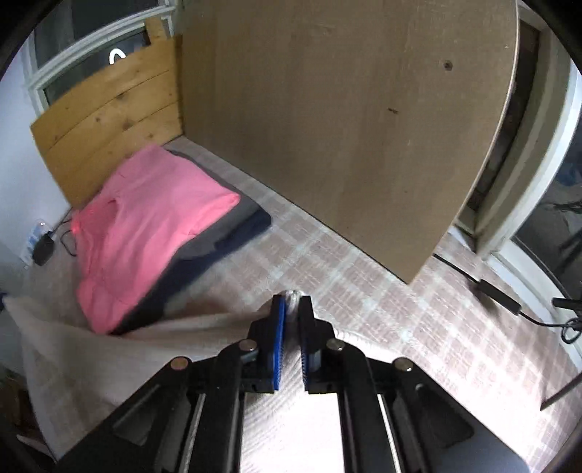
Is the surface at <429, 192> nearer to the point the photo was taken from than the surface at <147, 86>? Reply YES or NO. YES
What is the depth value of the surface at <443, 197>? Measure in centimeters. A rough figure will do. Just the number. 17
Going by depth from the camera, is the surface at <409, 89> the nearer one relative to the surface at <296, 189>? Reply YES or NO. YES
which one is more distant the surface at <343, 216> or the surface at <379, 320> surface at <343, 216>
